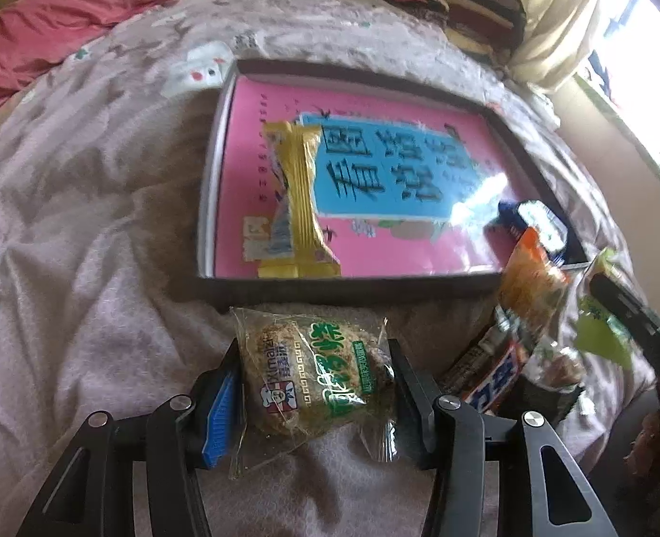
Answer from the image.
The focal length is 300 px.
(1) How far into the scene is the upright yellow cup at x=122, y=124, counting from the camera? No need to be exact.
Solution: I can't see the upright yellow cup here.
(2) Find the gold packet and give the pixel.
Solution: x=301, y=199
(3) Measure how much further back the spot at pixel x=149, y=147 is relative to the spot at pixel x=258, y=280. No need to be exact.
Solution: 2 inches
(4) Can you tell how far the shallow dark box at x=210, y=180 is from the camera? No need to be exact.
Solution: 6 inches
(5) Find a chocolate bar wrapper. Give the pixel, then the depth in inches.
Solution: x=497, y=373, 4 inches
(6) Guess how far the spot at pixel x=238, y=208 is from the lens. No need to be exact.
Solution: 6 inches
